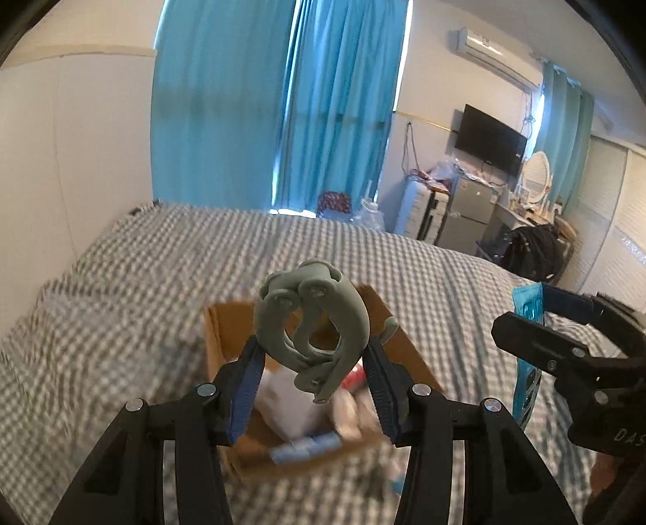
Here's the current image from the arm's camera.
point (311, 256) distance from viewpoint ... 0.50 meters
point (394, 172) camera distance ... 1.95 meters
the open cardboard box @ (224, 329) camera range ... 0.27 meters
